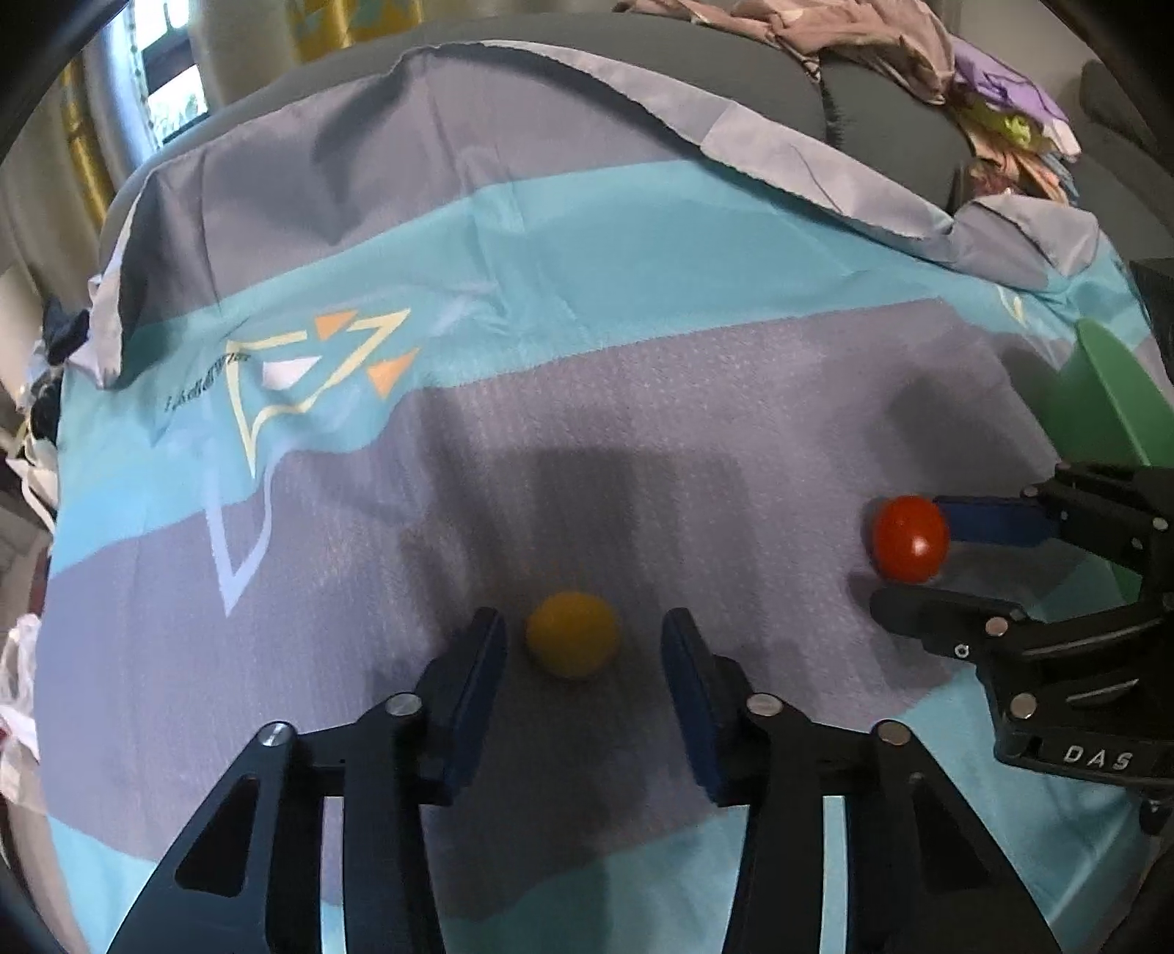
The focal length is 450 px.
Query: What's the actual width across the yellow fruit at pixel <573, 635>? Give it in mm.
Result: ~27 millimeters
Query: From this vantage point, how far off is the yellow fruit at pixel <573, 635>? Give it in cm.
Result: ~11.8 centimeters
